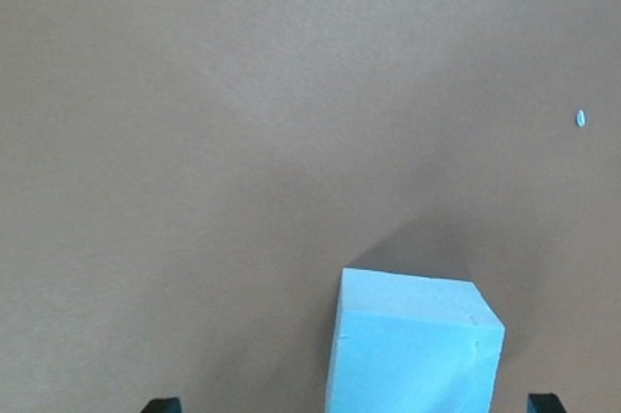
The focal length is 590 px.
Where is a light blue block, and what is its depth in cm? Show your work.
Location: (415, 353)
Edges: (330, 364), (493, 382)
Apparent span = sqrt((493 - 330)**2 + (382 - 364)**2) = 164 px
Actual span ~ 6.1 cm
Depth = focal length * actual span / apparent span = 590 * 6.1 / 164 = 21.9 cm
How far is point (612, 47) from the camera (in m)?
0.261
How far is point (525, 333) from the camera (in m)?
0.278
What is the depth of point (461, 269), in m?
0.271
